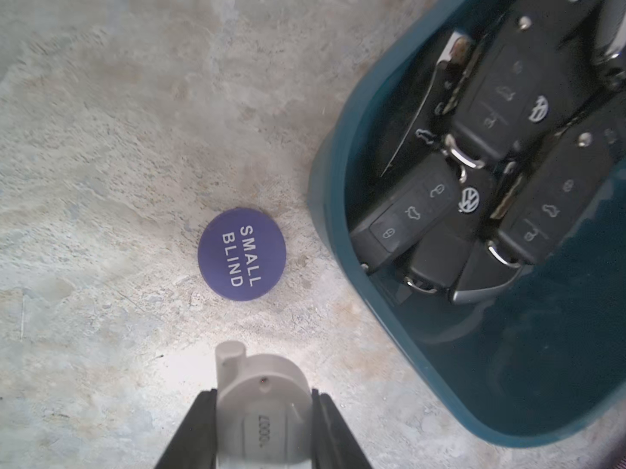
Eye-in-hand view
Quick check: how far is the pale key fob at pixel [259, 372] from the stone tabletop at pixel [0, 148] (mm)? 151 millimeters
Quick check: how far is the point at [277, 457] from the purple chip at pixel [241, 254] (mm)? 87 millimeters
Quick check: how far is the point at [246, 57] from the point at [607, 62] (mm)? 176 millimeters
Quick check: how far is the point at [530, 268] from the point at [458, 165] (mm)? 82 millimeters
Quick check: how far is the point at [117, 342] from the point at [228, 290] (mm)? 63 millimeters
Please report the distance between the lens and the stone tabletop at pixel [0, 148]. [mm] 112 millimeters
